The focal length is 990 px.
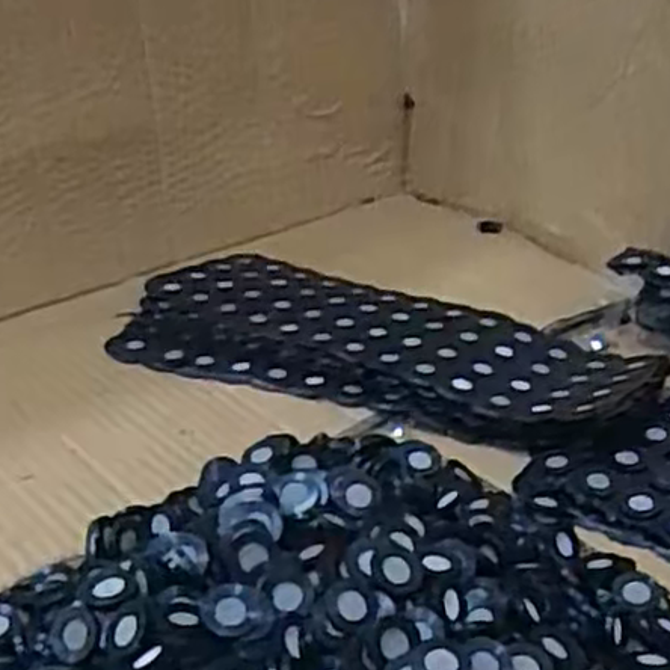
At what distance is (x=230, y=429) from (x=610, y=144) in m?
0.327

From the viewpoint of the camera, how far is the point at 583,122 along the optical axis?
0.667 metres

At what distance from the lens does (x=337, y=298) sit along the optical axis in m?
0.596

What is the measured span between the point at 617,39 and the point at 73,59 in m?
0.333

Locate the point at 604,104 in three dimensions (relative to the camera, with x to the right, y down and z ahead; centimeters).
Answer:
(17.5, -14.6, 65.3)

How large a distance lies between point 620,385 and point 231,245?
0.999 feet

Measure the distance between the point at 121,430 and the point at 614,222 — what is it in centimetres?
35.4

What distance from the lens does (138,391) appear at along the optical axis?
0.532 m

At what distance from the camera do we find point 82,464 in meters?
0.467

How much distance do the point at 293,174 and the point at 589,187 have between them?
21.3 cm

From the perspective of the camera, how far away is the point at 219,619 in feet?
1.037

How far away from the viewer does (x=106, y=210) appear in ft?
2.128

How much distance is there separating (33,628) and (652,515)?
10.12 inches

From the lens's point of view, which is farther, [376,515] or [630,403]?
[630,403]

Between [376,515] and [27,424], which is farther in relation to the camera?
[27,424]

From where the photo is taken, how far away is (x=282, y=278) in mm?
628

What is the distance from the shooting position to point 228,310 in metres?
0.593

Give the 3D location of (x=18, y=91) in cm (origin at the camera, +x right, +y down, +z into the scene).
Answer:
(-18.2, -13.8, 59.9)

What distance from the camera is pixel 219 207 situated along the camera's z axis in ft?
2.308

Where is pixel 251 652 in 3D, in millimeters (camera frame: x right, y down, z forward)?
(-27, 103, 311)
